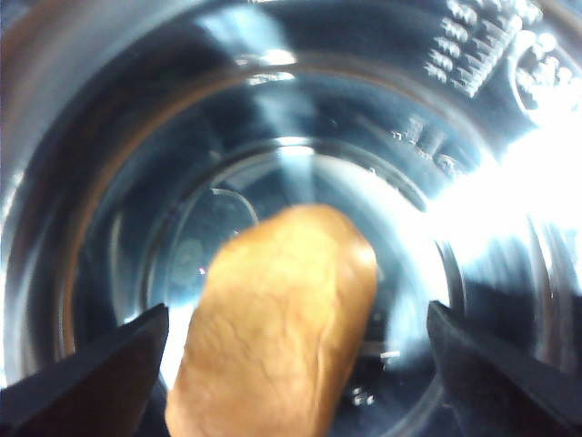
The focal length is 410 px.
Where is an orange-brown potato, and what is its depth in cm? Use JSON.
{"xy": [277, 325], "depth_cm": 10.7}
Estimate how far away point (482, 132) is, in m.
0.13
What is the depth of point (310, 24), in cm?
13.2
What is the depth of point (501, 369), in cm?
8.8
